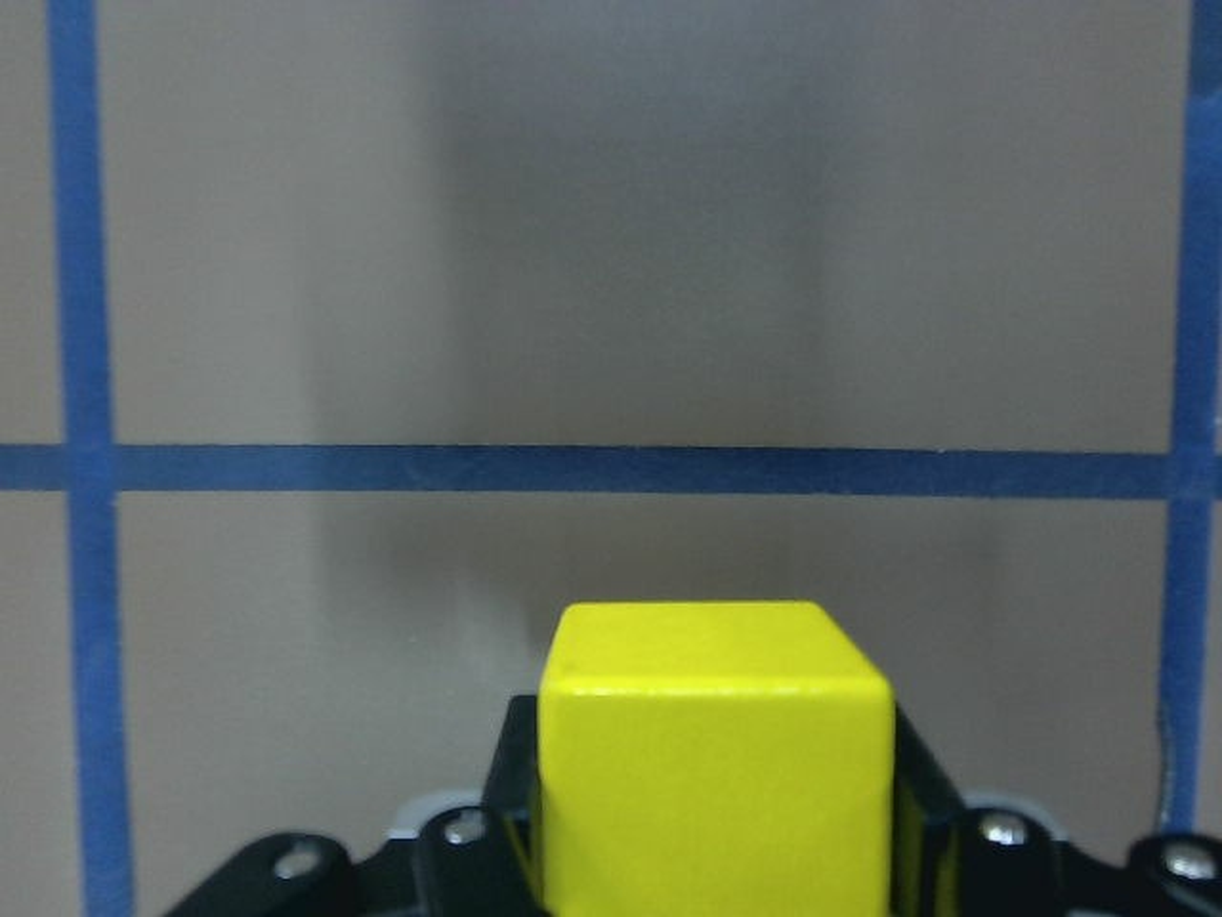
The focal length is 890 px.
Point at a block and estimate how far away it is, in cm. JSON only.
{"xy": [718, 734], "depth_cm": 12.9}
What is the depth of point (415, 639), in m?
0.21
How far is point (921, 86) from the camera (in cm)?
20.5
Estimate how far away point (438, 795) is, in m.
0.21
